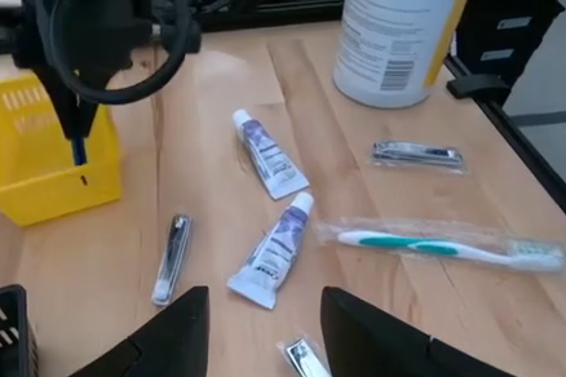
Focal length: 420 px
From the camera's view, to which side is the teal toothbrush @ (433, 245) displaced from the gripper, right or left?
right
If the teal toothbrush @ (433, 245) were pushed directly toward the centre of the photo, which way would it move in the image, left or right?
left
